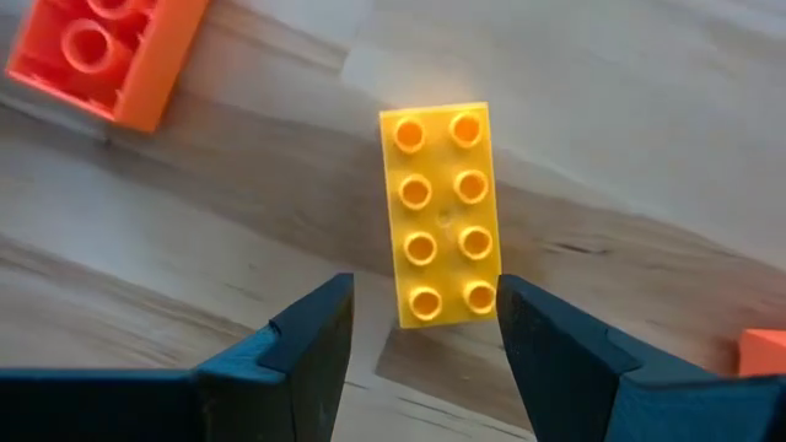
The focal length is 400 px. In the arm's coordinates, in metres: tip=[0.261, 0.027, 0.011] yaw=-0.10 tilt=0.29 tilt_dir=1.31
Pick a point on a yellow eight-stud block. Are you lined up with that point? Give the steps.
Yellow eight-stud block: pixel (441, 214)
Spot straight below the gripper: (429, 288)
Offset right in the picture ≈ 0.004 m
Offset up in the picture ≈ 0.021 m
Picture right, in the arm's axes = (cos(yaw), sin(yaw)) = (cos(-0.10), sin(-0.10)) = (0.995, -0.100)
Picture up, in the arm's axes = (-sin(yaw), cos(yaw)) = (0.100, 0.995)
Move = offset right * picture right + offset up * picture up = 0.004 * (0.995, -0.100) + 0.021 * (0.100, 0.995) = (0.006, 0.020) m
Goal = tip + move = (0.261, 0.027) + (0.006, 0.020) = (0.267, 0.047) m
Distance to move = sqrt(0.006^2 + 0.020^2) = 0.021 m
Lined up (within 0.02 m)? 0.021 >= 0.02, so no
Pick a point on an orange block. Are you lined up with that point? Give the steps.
Orange block: pixel (105, 50)
Spot straight below the gripper: (429, 288)
Offset right in the picture ≈ -0.092 m
Offset up in the picture ≈ 0.069 m
Picture right, in the arm's axes = (cos(yaw), sin(yaw)) = (cos(-0.10), sin(-0.10)) = (0.995, -0.100)
Picture up, in the arm's axes = (-sin(yaw), cos(yaw)) = (0.100, 0.995)
Move = offset right * picture right + offset up * picture up = -0.092 * (0.995, -0.100) + 0.069 * (0.100, 0.995) = (-0.085, 0.078) m
Goal = tip + move = (0.261, 0.027) + (-0.085, 0.078) = (0.176, 0.105) m
Distance to move = sqrt((-0.085)^2 + 0.078^2) = 0.115 m
Lined up (within 0.02 m)? 0.115 >= 0.02, so no
